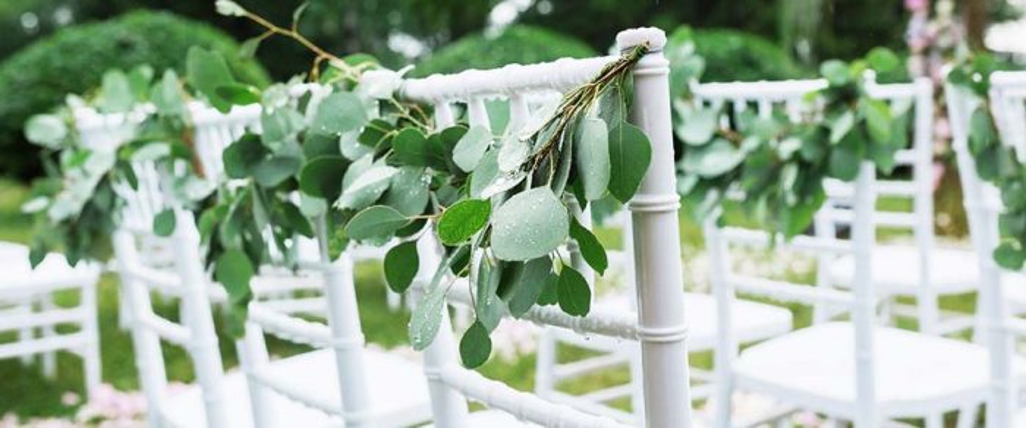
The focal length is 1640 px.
Distance from camera: which is greater, the white chiavari chair at 893,188 or the chair backrest at 839,189? -> the white chiavari chair
how wide would u say the eucalyptus garland at 786,145 is -> 0.3 metres
Estimate depth: the chair seat at 894,367. -> 2.3 metres
